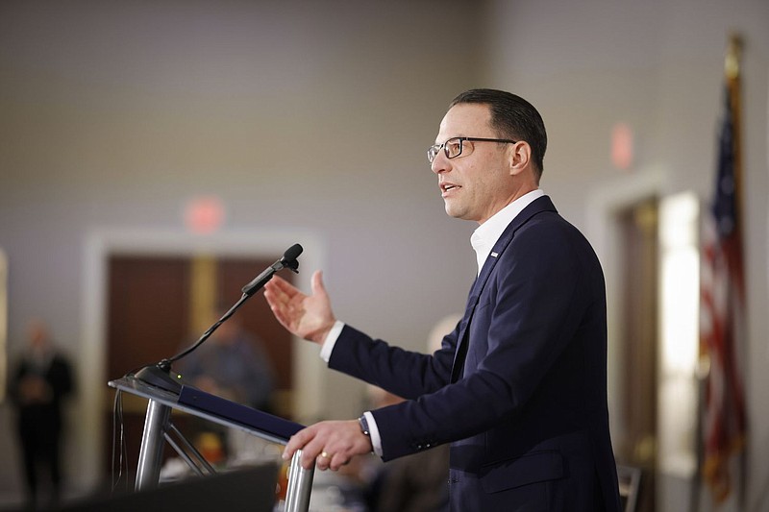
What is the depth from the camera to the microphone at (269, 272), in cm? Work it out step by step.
Edges: (244, 295), (302, 245)
Real span parallel to the image plane ≈ 14.8 cm
Apparent span = √((302 - 244)² + (295 - 245)²) = 77 px
Focal length ≈ 1920 px
Depth = focal length · real span / apparent span = 1920 · 14.8 / 77 = 369.0 cm
